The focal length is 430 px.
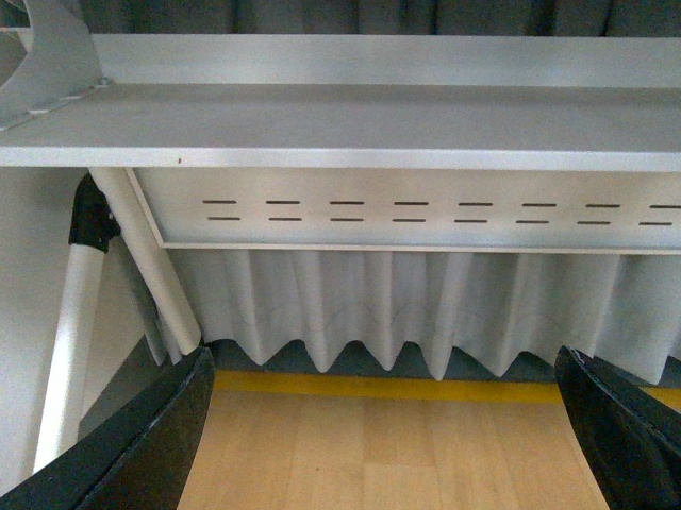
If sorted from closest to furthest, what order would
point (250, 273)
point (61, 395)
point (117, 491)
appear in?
1. point (117, 491)
2. point (61, 395)
3. point (250, 273)

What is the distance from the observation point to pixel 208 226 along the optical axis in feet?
2.013

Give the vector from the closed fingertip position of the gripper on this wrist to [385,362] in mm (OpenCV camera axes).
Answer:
(77, 171, 701)

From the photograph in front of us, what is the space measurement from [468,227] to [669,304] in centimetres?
39.7

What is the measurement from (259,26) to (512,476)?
0.754 meters

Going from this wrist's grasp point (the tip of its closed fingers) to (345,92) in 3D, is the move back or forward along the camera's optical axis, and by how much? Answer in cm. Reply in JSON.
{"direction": "forward", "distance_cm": 40.0}

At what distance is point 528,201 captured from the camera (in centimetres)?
58.1

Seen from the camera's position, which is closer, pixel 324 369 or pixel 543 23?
pixel 543 23

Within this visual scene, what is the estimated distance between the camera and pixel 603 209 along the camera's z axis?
594 mm

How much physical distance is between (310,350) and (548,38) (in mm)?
604

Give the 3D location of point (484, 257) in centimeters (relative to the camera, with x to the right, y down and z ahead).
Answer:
(24.6, -0.6, 72.4)

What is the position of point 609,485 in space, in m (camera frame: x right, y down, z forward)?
(0.052, 0.043, 0.081)

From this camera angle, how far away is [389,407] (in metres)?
0.776

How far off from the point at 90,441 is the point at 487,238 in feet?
2.010

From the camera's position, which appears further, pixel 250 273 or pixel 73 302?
pixel 250 273

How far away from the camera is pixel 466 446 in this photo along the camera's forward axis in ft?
2.345

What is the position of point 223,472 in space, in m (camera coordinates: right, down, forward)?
(-0.187, 0.341, 0.680)

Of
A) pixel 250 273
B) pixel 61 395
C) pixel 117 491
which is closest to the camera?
pixel 117 491

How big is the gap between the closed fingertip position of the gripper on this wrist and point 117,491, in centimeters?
5.9

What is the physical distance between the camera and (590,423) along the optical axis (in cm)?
8.6

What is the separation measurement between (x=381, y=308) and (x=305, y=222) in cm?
21.8

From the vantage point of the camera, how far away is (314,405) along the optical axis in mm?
780

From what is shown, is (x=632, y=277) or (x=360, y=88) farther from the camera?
(x=632, y=277)

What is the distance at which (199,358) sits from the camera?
93mm

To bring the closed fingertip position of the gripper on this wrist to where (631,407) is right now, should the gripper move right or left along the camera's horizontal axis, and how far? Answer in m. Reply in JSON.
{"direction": "right", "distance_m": 0.044}

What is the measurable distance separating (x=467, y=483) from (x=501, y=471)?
64mm

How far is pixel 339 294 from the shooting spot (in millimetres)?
750
